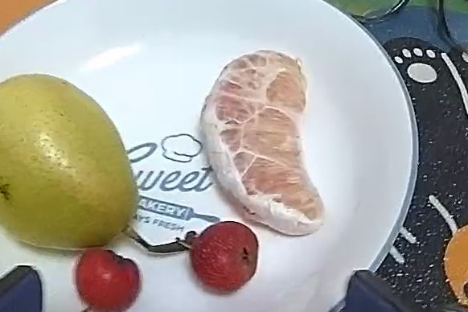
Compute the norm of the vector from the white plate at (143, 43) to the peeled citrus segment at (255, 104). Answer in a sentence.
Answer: The peeled citrus segment at (255, 104) lies at a distance from the white plate at (143, 43) of about 2.9 in.
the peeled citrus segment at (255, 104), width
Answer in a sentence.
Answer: From the image, the width of the peeled citrus segment at (255, 104) is estimated at 1.6 in.
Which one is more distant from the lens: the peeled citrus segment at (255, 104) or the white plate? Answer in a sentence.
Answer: Comparing the white plate and the peeled citrus segment at (255, 104), the more distant object is the white plate.
